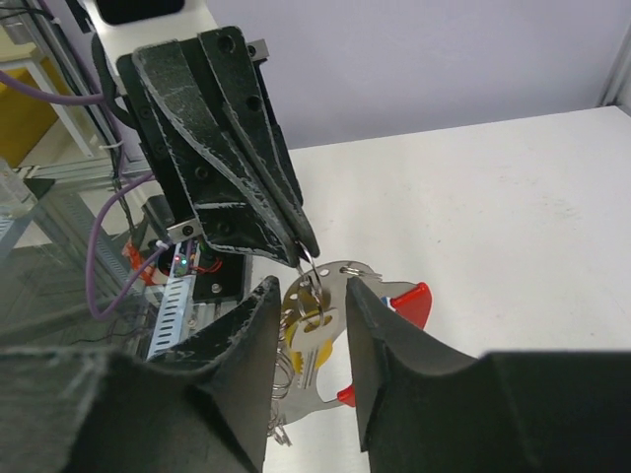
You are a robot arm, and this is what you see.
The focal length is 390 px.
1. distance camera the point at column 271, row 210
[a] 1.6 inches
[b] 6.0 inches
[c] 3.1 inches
b
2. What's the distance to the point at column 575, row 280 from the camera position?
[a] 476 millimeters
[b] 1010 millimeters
a
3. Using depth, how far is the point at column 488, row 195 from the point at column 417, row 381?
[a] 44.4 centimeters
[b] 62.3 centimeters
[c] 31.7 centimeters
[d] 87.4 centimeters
b
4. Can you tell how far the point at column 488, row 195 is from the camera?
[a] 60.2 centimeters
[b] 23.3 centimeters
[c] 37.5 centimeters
a
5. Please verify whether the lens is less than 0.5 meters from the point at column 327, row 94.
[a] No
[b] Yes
a
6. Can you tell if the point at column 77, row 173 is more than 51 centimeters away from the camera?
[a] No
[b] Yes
b
